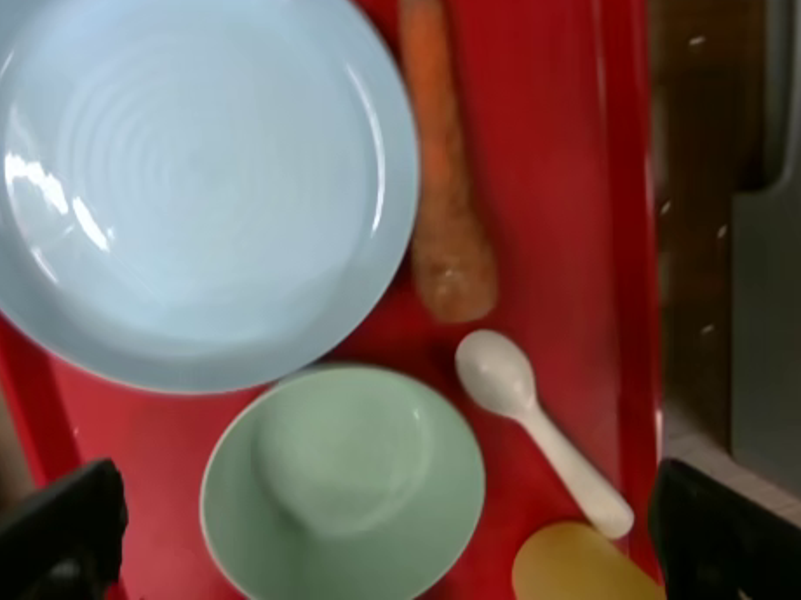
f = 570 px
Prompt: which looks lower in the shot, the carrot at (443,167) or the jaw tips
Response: the jaw tips

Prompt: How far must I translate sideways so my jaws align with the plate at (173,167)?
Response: left: 3.6in

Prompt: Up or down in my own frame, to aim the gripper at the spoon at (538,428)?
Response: down

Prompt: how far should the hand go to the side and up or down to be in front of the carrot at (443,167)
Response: right: 0.9in, up: 0.6in

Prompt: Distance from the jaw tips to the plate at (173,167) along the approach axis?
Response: 6.6in

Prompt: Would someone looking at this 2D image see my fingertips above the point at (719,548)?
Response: yes

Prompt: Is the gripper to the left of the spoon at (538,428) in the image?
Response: yes

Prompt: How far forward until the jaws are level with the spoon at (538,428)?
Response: 6.1in

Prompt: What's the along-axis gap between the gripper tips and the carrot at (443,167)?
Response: 6.4in

